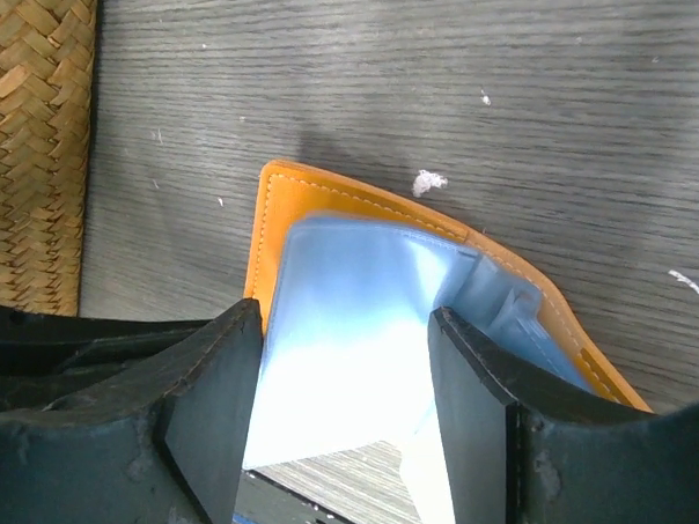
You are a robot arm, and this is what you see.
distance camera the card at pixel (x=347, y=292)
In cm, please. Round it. 13
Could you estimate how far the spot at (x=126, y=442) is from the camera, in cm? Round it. 6
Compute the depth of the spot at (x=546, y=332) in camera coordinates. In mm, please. 120
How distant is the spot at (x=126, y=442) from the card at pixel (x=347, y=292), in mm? 78
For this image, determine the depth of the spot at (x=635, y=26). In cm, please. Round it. 9
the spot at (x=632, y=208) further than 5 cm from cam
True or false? True.
